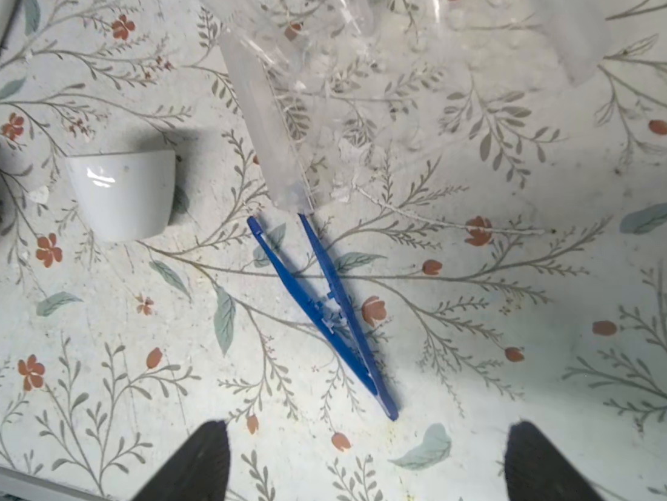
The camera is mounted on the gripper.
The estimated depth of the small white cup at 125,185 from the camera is 7.0 inches.
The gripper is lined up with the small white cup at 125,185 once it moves 4.1 inches to the left and 0.7 inches up.
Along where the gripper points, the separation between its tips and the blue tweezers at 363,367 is 2.9 inches.
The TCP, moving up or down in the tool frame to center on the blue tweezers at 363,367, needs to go 2.1 inches down.
